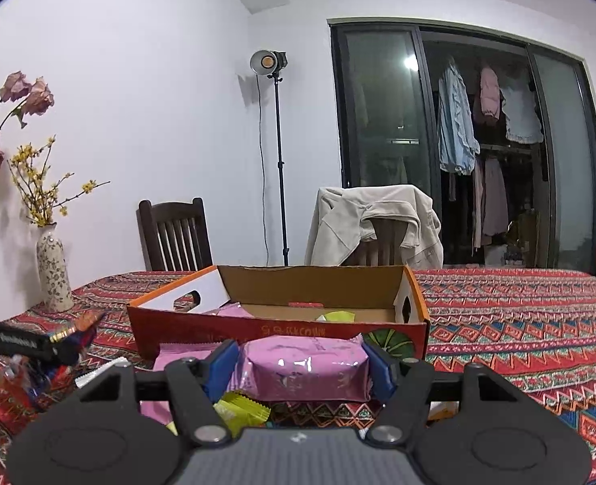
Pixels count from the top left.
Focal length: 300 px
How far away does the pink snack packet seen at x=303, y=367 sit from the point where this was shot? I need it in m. Looks like 0.114 meters.
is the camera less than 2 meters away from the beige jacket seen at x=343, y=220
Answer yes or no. yes
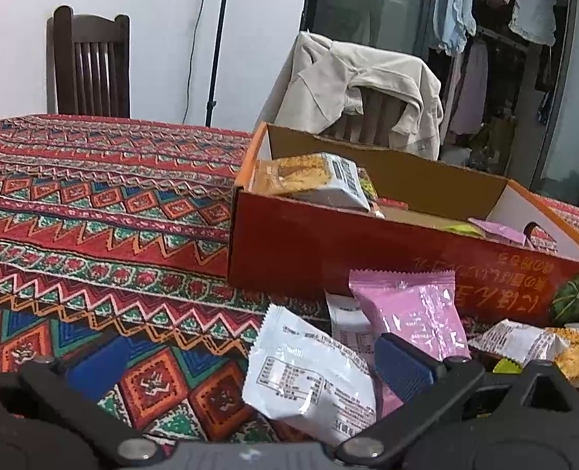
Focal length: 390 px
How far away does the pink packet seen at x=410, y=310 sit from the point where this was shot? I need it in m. Looks like 0.201 meters.
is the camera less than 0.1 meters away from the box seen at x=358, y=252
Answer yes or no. no
